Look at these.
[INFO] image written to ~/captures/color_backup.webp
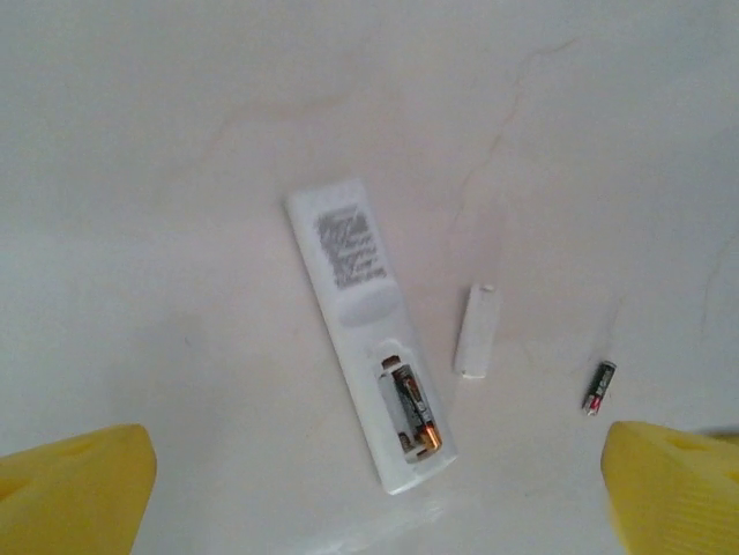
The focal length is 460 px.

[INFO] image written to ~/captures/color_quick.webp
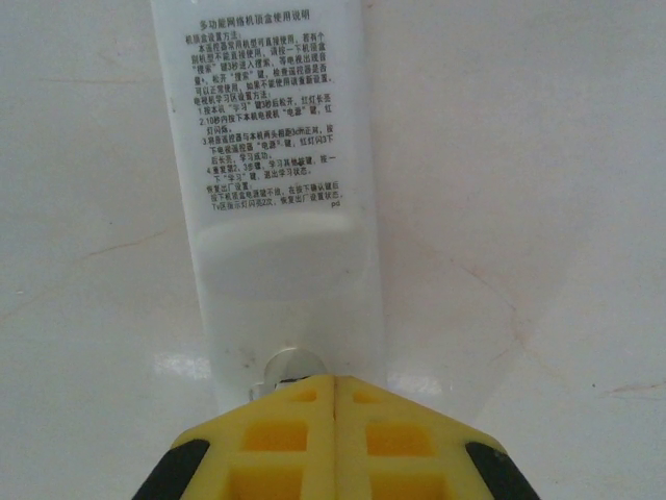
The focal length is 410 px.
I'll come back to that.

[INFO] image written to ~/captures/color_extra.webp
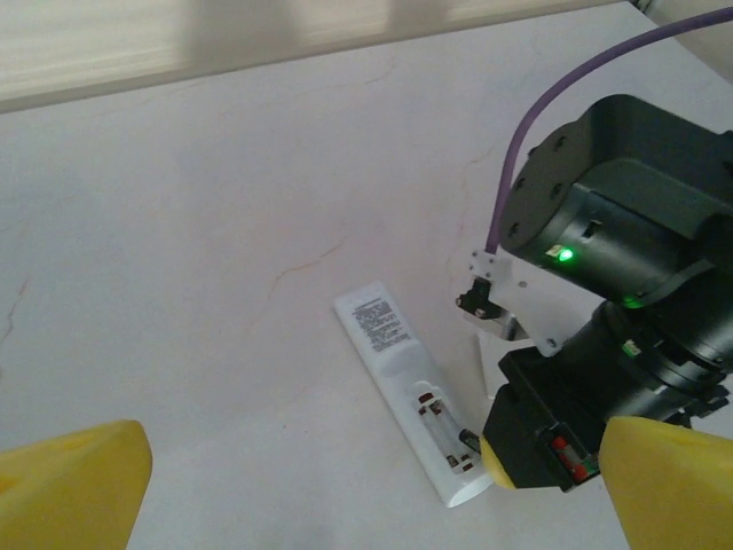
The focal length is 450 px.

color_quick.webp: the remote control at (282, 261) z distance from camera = 10.0 cm.
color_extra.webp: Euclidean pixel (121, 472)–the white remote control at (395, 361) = 28.4 cm.
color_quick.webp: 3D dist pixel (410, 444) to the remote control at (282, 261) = 5.0 cm.
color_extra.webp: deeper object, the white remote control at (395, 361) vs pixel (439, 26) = Pixel (439, 26).
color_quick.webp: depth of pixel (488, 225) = 11.8 cm.
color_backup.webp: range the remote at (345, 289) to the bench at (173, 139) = 12.5 cm.
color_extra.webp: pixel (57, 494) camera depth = 6.9 cm.
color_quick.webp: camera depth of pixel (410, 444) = 7.2 cm.
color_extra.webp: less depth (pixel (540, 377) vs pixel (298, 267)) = Pixel (540, 377).
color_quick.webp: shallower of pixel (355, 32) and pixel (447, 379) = Pixel (355, 32).
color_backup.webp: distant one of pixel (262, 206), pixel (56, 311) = Pixel (262, 206).
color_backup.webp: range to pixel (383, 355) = 26.0 cm.
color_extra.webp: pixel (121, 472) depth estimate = 8.5 cm.
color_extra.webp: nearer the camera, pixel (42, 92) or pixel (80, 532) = Pixel (80, 532).
